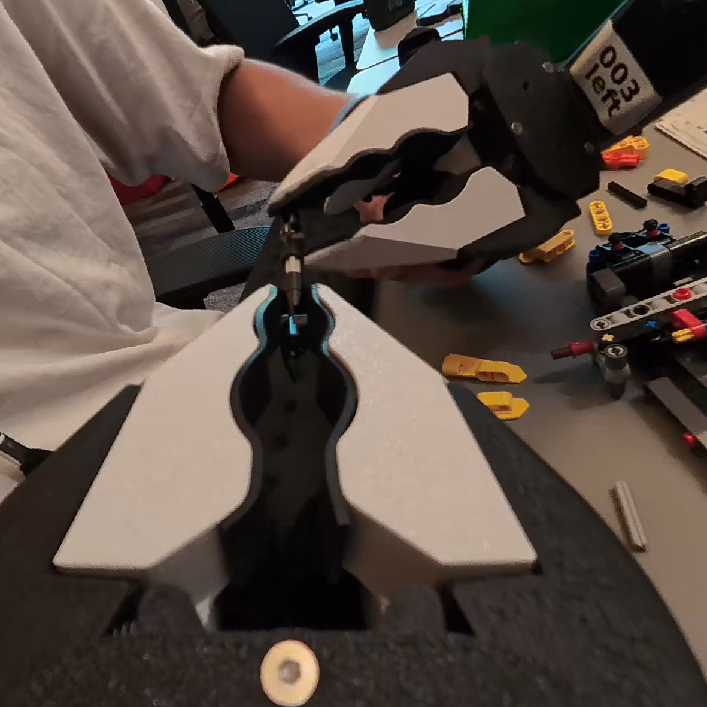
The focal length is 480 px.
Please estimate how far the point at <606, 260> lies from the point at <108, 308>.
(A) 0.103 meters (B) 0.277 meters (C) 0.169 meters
(B) 0.277 meters
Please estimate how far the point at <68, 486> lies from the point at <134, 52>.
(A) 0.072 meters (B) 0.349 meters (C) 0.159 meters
(B) 0.349 meters
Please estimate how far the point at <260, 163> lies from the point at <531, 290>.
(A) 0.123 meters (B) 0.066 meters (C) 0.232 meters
(C) 0.232 meters
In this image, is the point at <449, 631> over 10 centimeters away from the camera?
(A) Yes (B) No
(B) No
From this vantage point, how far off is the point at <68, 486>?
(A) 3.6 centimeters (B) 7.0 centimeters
(B) 7.0 centimeters
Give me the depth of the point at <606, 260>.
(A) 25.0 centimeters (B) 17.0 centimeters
(A) 25.0 centimeters
